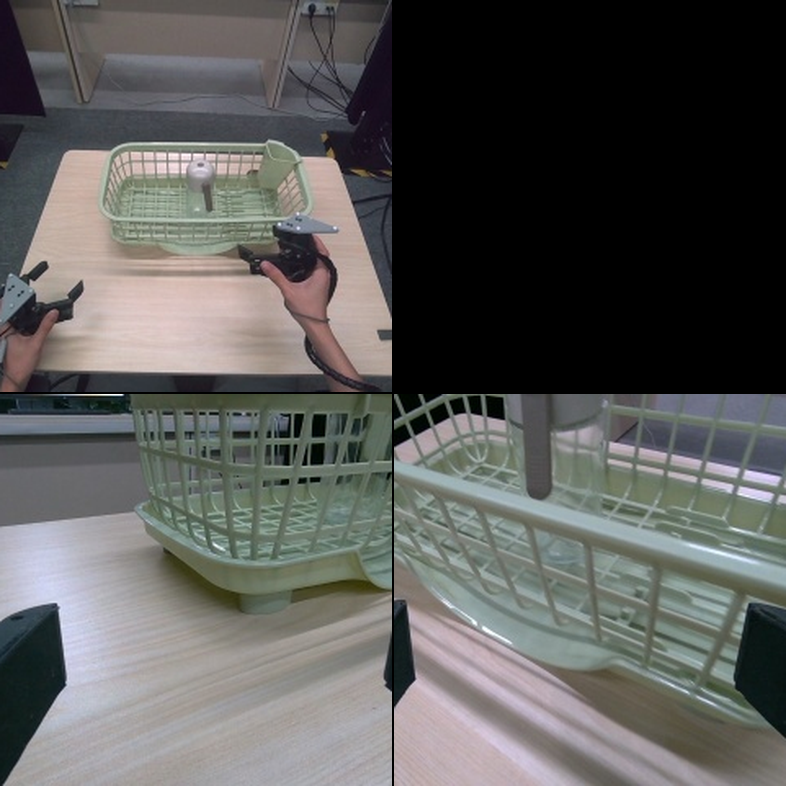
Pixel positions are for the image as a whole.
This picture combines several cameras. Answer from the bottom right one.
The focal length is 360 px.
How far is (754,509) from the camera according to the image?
12.45 inches

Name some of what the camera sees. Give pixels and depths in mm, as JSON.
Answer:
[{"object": "lattice wall", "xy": [561, 558], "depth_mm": 277}]

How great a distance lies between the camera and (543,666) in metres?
0.263

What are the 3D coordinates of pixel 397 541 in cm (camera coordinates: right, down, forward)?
(-15.5, -3.9, 26.8)

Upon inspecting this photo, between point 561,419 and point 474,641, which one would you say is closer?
point 561,419

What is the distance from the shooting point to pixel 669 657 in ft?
0.641

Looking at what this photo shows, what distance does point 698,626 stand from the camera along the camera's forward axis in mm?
159

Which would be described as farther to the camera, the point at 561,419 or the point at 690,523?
the point at 690,523

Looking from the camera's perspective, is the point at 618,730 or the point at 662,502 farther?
the point at 662,502

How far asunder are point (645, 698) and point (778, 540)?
17.1 centimetres

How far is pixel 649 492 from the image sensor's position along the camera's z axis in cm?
34.8

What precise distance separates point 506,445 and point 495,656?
254 millimetres

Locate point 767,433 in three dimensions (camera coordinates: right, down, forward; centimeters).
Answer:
(13.0, -11.6, 28.4)

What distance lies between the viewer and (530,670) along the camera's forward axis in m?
0.260

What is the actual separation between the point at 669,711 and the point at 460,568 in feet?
0.632

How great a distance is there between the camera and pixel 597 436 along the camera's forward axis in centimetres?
22.3

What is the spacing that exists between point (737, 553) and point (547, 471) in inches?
7.52

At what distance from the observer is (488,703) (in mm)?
242
